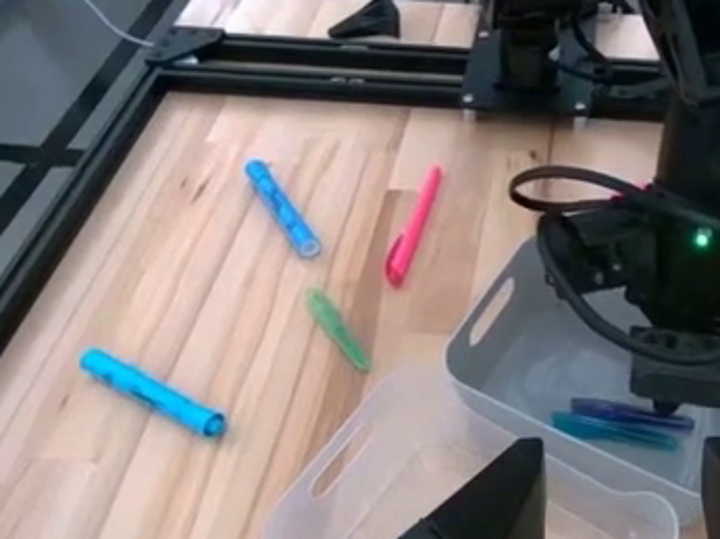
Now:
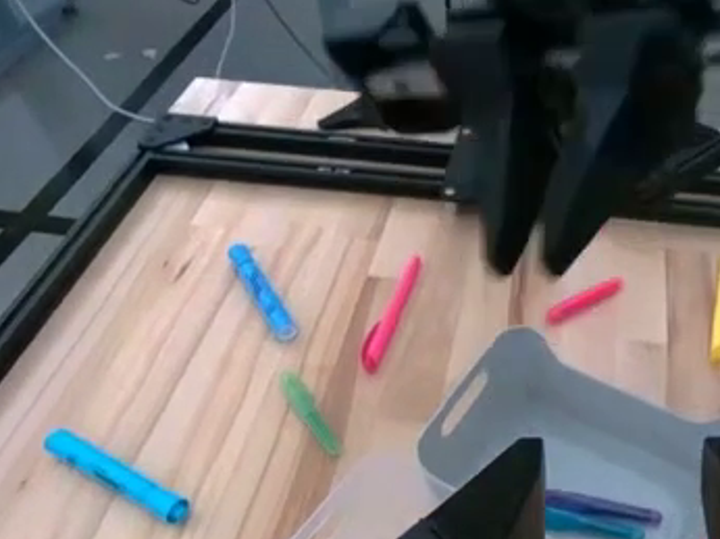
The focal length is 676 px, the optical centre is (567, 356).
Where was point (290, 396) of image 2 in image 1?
[316, 312]
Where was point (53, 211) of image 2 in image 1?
[70, 144]
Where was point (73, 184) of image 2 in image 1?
[88, 116]
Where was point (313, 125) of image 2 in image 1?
[323, 35]
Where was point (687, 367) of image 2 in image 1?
hidden
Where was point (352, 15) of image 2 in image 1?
out of view
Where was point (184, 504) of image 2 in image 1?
[219, 418]
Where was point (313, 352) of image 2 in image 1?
[336, 268]
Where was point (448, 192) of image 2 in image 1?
[466, 99]
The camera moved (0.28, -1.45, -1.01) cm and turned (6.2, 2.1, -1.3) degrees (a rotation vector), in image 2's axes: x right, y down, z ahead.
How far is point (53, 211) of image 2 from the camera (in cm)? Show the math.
Same point in image 1: (70, 144)
Lens distortion: too large to triangulate
Depth ≈ 183.1 cm
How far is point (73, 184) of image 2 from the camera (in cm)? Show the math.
Same point in image 1: (88, 116)
Lens distortion: small
Corrected for the turn = (88, 116) rotated by (-6.2, -2.1, 1.3) degrees = (71, 180)
Parallax in y = 180 − 184 = -4 px, too small to triangulate
Depth ≈ 190.5 cm
